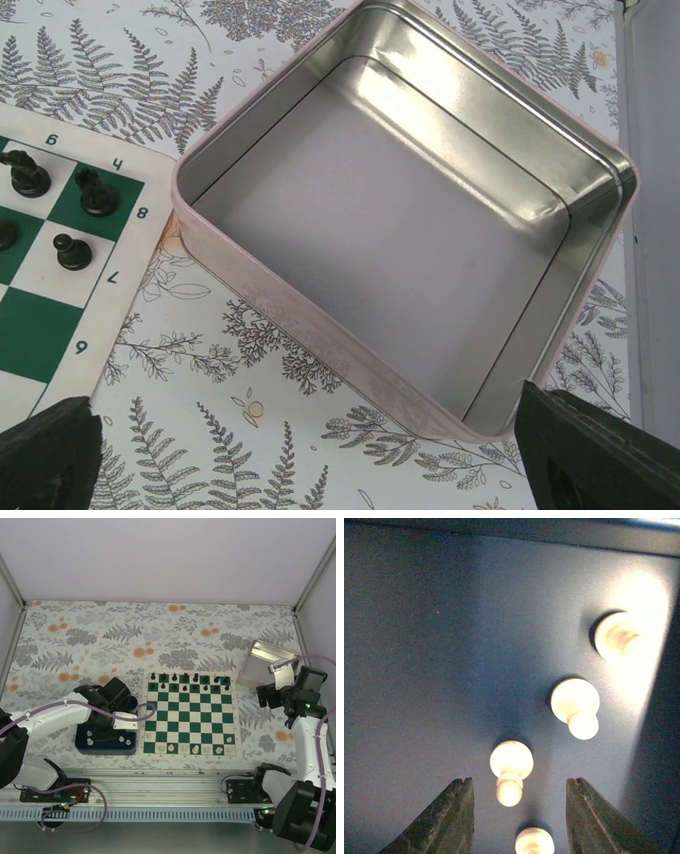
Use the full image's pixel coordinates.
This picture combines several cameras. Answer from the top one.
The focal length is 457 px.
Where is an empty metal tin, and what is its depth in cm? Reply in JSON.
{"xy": [282, 281], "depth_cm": 18.9}
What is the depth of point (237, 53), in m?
0.29
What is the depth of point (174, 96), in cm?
27.2
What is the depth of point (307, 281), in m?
0.25
